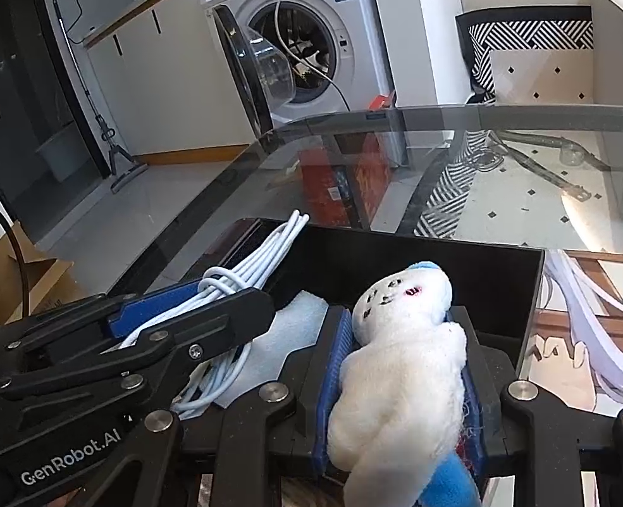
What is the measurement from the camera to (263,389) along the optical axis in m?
0.087

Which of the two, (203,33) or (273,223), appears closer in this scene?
(273,223)

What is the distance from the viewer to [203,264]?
0.375 m

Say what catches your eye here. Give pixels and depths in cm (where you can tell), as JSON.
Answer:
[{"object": "white-and-blue plush toy", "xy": [403, 381], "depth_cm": 7.6}, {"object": "black box", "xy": [530, 292]}]

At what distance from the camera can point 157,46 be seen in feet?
4.968

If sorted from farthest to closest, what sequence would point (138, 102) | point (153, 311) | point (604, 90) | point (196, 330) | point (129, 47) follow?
1. point (138, 102)
2. point (129, 47)
3. point (604, 90)
4. point (153, 311)
5. point (196, 330)

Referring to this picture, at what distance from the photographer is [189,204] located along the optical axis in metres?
0.505

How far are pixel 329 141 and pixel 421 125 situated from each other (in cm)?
13.2

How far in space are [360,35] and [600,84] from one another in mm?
816

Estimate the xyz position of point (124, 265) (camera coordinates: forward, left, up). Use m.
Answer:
(1.407, 0.747, -0.058)

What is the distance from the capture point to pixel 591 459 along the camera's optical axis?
2.23 inches

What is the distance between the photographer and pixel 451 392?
74mm

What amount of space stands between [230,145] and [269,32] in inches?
28.03

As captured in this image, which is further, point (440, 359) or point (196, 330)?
point (196, 330)

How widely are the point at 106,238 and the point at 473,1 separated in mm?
1889

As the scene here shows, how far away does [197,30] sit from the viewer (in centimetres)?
134.3

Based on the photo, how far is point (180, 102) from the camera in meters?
1.691

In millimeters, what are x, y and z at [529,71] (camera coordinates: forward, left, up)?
(1232, -833, 721)
